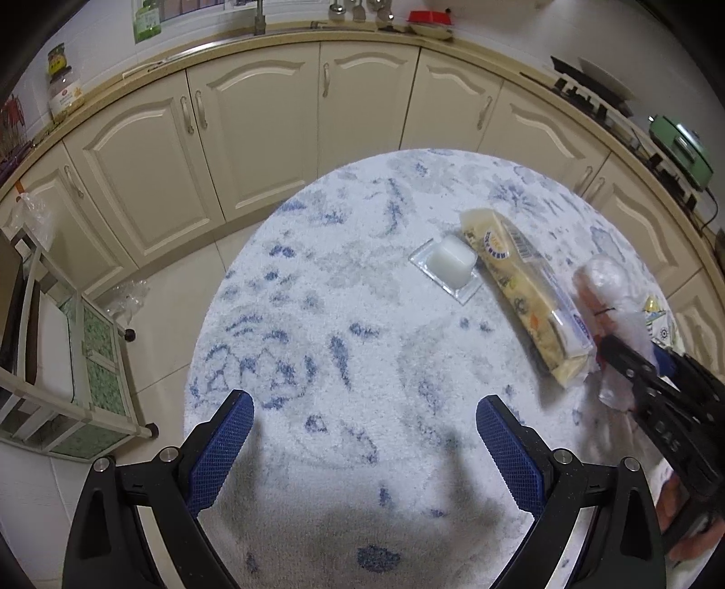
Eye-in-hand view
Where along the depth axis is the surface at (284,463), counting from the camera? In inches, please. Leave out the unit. 5.0
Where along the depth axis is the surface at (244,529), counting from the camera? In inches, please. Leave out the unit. 4.2
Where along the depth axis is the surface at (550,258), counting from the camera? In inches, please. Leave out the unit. 8.8
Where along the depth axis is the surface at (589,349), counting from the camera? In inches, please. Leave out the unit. 5.4
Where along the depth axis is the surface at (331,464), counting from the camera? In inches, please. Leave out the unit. 5.1
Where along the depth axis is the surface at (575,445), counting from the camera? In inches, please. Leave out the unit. 5.8
